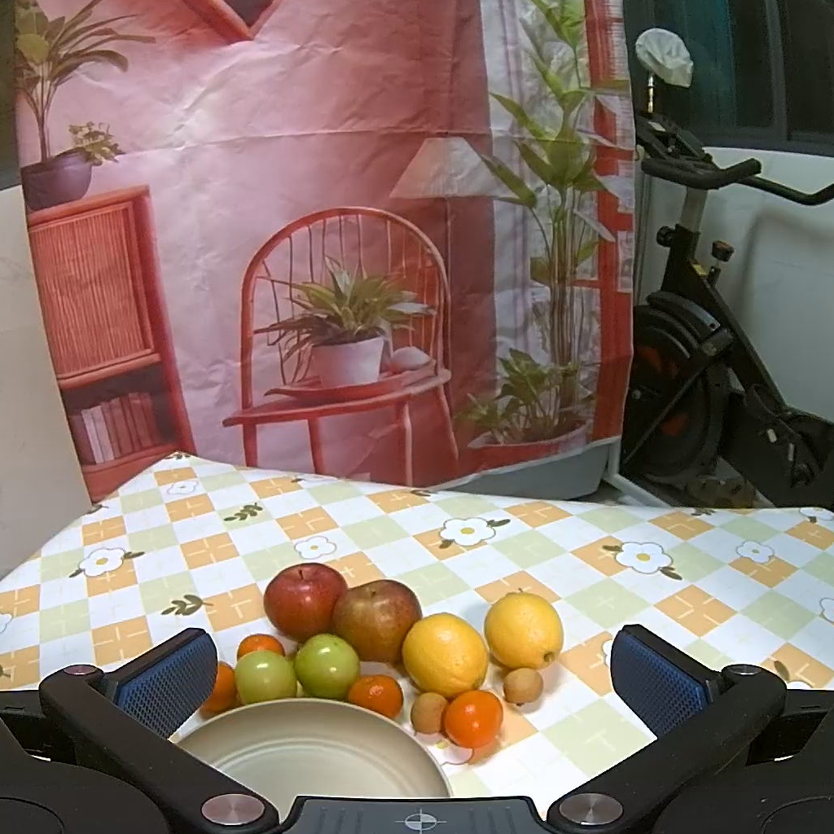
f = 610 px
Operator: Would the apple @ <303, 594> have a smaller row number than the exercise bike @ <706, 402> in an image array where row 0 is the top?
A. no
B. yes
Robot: A
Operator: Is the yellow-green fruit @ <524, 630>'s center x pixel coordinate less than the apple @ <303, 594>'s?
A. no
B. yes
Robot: A
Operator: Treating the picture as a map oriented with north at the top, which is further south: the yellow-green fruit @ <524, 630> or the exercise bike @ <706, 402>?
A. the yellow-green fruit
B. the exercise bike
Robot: A
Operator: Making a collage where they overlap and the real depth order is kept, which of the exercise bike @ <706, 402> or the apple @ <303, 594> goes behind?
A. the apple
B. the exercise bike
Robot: B
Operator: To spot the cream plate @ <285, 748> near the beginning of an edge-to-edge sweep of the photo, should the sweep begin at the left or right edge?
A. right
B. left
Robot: B
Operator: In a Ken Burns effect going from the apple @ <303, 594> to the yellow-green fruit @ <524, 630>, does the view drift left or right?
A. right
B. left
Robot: A
